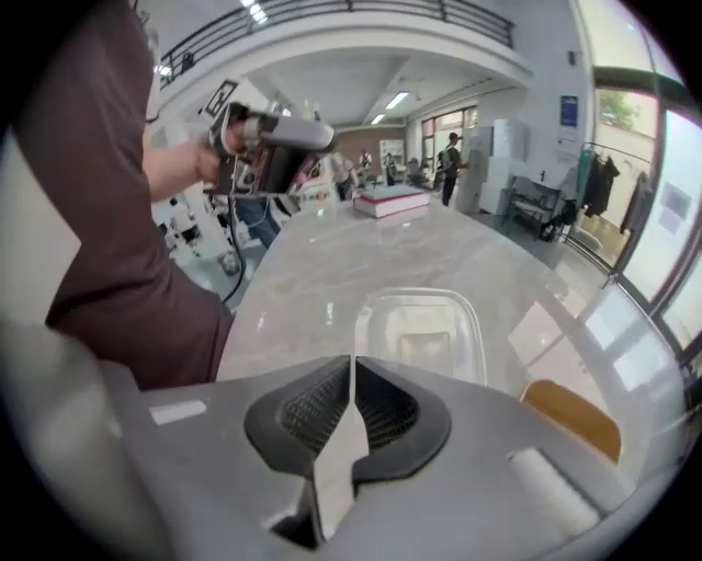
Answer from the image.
From this vantage point, how far off is pixel [463, 273]?
a. 47.6 cm
b. 28.8 cm
c. 78.7 cm
d. 17.4 cm
b
Which sits in front relative to the camera, pixel [228, 352] or pixel [450, 194]?
a. pixel [228, 352]
b. pixel [450, 194]
a
How far does pixel [488, 193] lie from the point of view of this shot?
a. 99.7 cm
b. 150.0 cm
c. 225.6 cm
d. 66.3 cm
c
Pixel [495, 260] or pixel [488, 205]: which one is farther away from the camera?
a. pixel [488, 205]
b. pixel [495, 260]
a
How far away does pixel [233, 180] sit from the point where this was shot?
a. 36.1 cm
b. 16.9 cm
c. 164.3 cm
d. 77.0 cm
b
